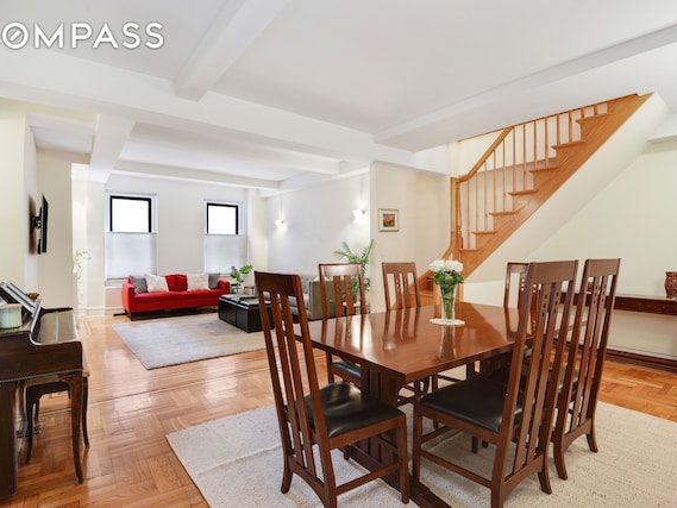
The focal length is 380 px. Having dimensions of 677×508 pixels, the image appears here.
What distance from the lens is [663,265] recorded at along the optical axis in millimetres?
3969

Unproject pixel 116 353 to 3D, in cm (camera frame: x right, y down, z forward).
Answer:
(-254, 114, 426)

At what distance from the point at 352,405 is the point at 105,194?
7.10 meters

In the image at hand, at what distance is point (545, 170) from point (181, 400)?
409 cm

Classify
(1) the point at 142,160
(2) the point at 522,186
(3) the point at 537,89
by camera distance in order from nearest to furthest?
(3) the point at 537,89
(2) the point at 522,186
(1) the point at 142,160

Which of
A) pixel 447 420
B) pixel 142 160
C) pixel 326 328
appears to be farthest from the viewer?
pixel 142 160

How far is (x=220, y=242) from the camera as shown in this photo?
8375 millimetres

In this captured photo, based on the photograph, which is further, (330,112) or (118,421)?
(330,112)

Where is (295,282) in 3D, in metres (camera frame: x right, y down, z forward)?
(-0.16, 0.11, 1.41)

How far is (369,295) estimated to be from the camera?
16.7ft

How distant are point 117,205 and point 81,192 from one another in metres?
0.73

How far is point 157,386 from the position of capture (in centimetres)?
325

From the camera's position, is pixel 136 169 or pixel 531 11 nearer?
pixel 531 11

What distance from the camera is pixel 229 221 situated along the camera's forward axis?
8.63 metres

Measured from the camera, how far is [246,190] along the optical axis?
8737 mm

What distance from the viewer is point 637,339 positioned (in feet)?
13.5

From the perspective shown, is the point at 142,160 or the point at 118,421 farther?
the point at 142,160

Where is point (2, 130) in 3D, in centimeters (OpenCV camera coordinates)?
(-312, -115, 344)

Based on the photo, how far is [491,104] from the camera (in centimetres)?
334

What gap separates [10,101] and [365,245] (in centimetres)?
467

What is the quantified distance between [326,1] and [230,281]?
671 cm

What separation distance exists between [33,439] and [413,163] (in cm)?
460

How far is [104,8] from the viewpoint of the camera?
2151 millimetres
